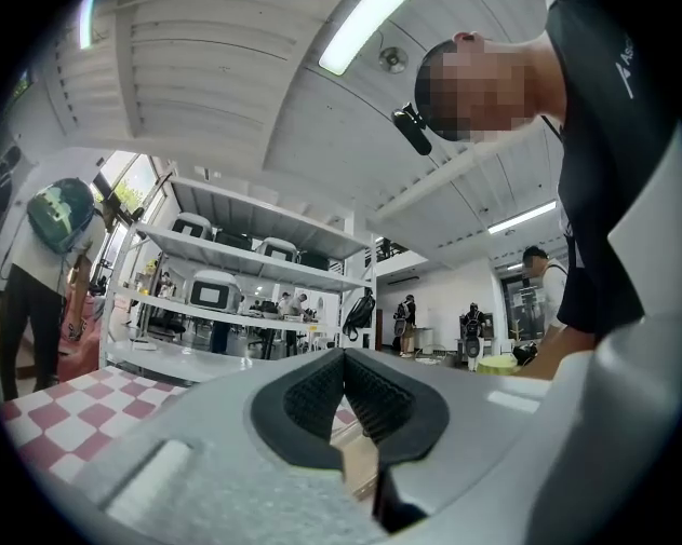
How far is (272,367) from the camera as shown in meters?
0.07

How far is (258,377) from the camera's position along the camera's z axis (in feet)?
0.21

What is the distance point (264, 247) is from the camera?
1.09 m

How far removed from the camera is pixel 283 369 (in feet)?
0.24

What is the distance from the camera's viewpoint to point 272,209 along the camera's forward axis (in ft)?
3.36

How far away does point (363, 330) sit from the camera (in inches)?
49.40

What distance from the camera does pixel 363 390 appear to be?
0.09 metres

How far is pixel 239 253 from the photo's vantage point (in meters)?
0.89
